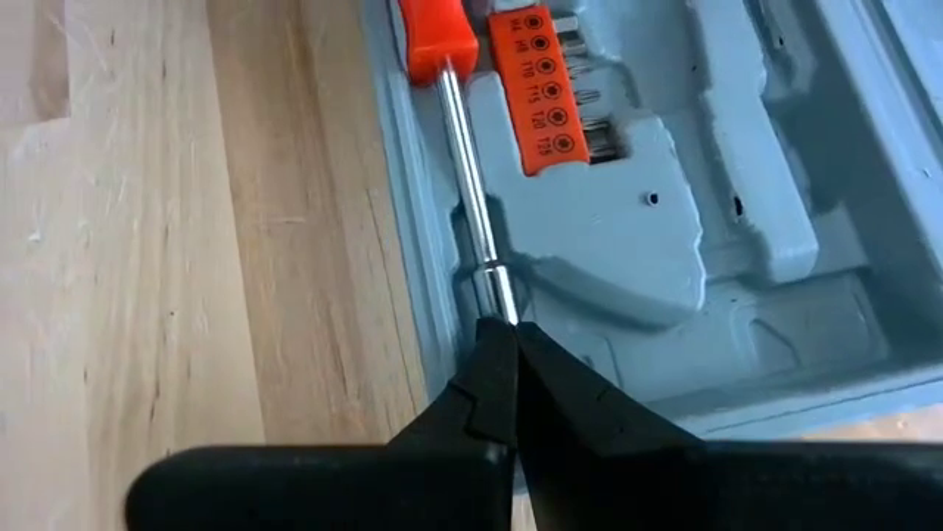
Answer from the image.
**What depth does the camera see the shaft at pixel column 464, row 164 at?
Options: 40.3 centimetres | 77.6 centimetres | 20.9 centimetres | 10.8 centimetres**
10.8 centimetres

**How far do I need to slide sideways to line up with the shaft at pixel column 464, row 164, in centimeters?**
1.2 centimetres left

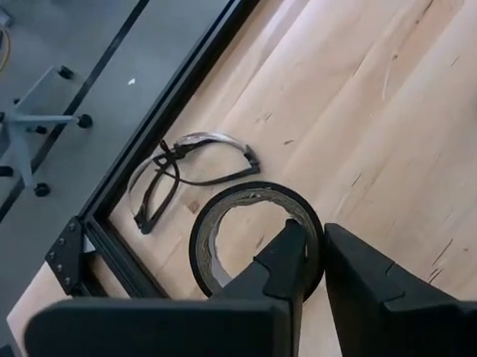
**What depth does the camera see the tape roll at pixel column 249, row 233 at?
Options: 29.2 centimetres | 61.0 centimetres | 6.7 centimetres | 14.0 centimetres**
29.2 centimetres

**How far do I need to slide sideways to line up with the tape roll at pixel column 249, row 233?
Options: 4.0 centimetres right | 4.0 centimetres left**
4.0 centimetres left

